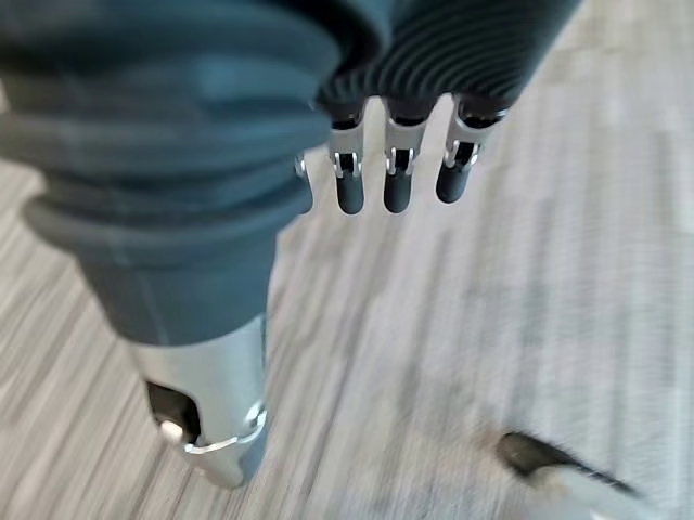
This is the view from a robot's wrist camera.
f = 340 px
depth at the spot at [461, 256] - 63.6 centimetres
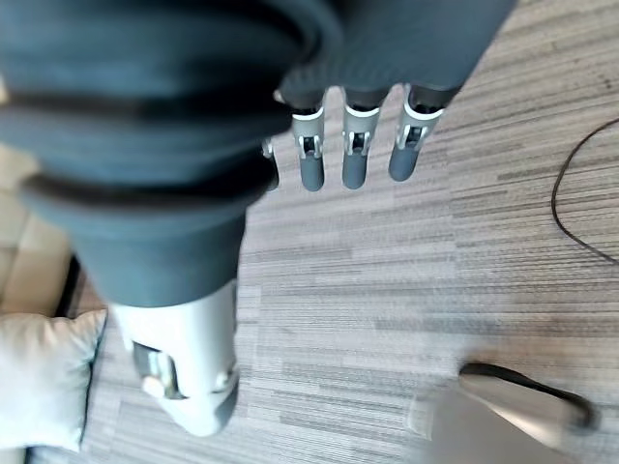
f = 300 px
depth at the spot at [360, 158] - 16.0 centimetres
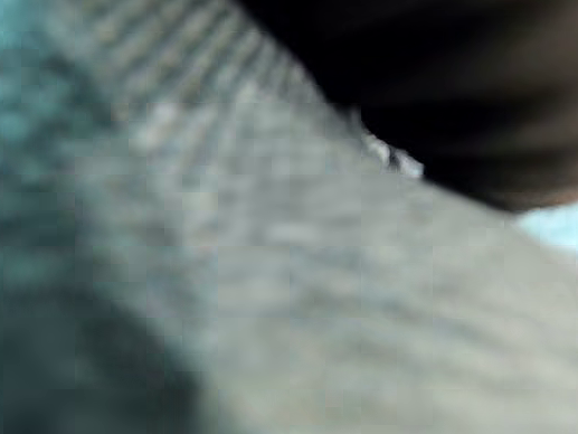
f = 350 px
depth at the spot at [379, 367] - 1.6 centimetres
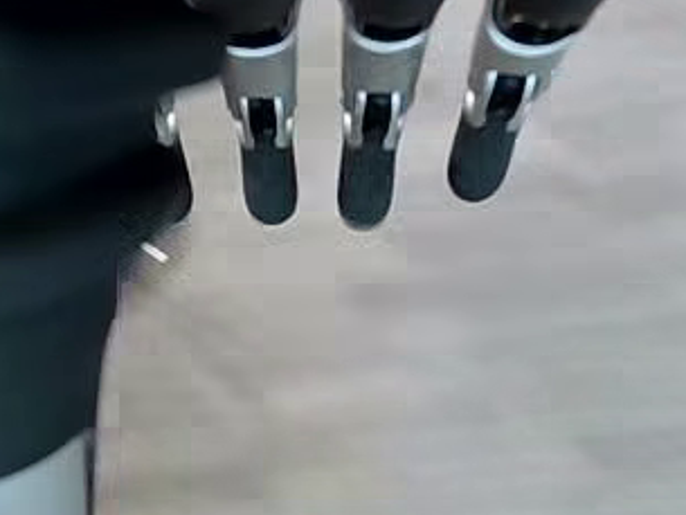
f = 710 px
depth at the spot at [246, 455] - 69.4 centimetres
